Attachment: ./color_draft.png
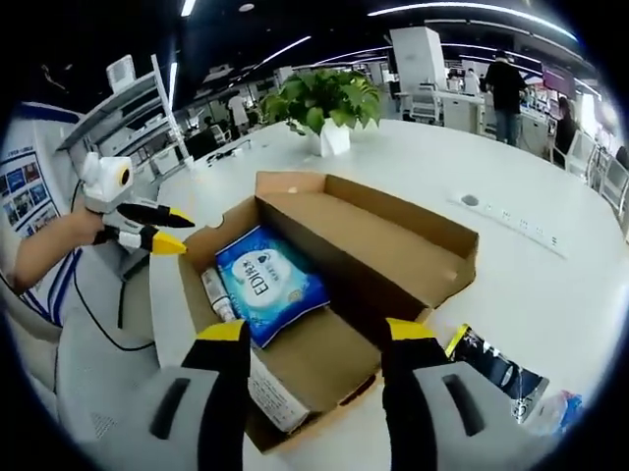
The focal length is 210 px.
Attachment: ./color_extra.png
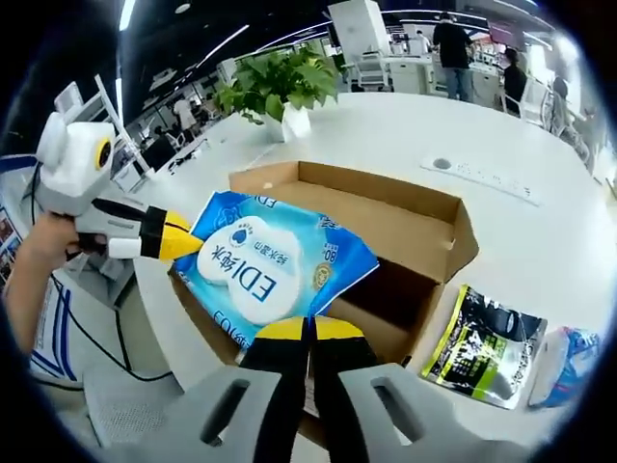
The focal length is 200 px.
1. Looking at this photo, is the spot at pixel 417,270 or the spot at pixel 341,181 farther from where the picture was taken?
spot at pixel 341,181
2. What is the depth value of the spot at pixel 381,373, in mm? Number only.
54
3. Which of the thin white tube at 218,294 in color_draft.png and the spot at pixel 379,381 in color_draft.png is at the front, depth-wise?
spot at pixel 379,381 in color_draft.png
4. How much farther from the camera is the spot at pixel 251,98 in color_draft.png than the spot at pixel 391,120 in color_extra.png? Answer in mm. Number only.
4613
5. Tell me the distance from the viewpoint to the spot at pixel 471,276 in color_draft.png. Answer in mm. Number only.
111
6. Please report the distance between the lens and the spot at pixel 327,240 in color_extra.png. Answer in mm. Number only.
138
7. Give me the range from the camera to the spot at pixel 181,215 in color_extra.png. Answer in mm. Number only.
519
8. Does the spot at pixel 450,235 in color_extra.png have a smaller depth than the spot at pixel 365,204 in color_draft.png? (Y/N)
Y
